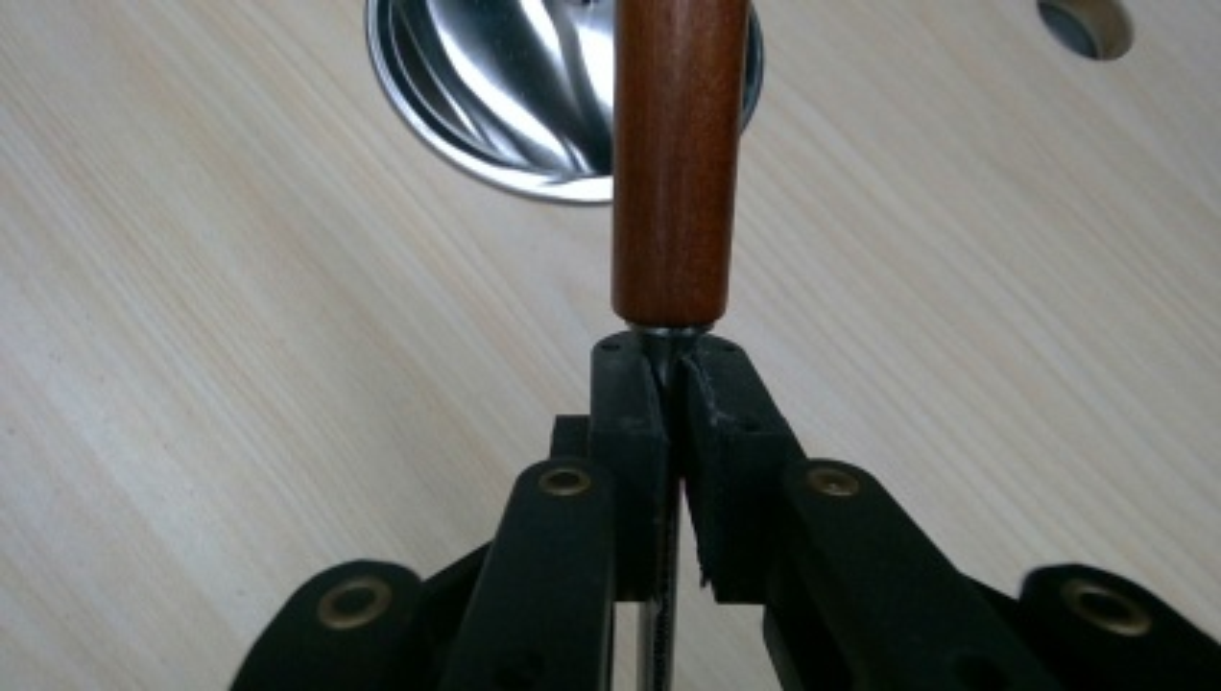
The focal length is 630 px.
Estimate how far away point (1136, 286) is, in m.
0.249
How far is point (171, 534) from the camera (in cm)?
16.8
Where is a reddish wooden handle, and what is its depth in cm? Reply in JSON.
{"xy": [681, 35], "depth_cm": 7.9}
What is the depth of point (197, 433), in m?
0.176
